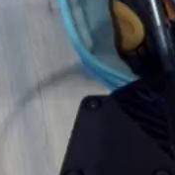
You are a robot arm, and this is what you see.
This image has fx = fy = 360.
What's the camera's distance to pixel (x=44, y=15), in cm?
About 28.5 cm.
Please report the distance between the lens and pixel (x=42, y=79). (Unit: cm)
About 29.4 cm.
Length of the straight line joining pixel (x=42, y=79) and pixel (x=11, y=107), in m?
About 0.031 m.
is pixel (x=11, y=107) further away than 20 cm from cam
Yes.
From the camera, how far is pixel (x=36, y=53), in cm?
About 29.1 cm.
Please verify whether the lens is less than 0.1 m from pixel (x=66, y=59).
No.
